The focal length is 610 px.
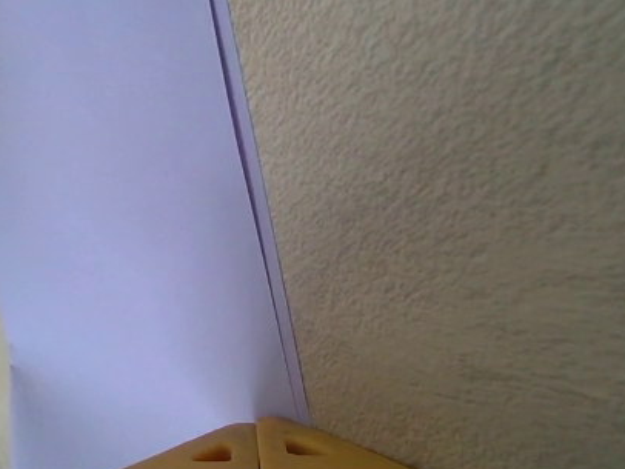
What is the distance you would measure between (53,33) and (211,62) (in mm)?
32

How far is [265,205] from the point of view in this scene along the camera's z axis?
70 mm

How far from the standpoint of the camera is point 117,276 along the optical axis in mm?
99

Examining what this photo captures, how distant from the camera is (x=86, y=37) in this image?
0.078m

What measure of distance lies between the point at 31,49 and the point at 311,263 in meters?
0.055

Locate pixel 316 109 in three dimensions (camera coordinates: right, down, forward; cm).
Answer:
(0.0, -1.2, 6.0)

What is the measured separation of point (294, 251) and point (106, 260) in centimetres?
4.3

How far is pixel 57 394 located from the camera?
5.72 inches

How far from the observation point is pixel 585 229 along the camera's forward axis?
0.049 metres

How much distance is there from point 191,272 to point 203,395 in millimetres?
24

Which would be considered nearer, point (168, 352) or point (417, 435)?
point (417, 435)

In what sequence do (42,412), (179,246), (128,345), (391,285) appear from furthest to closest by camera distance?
(42,412)
(128,345)
(179,246)
(391,285)

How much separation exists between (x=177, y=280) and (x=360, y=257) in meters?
0.034

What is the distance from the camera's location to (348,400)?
0.076 m

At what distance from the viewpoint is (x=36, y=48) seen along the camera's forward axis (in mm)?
87

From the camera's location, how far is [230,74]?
65 millimetres

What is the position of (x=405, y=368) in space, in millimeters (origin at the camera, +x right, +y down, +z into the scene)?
(10, 15, 68)

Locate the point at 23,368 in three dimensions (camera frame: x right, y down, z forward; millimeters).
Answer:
(-77, 36, 156)

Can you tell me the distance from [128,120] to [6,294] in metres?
0.083

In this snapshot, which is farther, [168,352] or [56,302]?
[56,302]

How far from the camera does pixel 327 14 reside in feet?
0.180

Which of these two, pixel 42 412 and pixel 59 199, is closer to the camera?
pixel 59 199

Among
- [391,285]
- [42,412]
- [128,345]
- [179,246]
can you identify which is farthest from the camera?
[42,412]
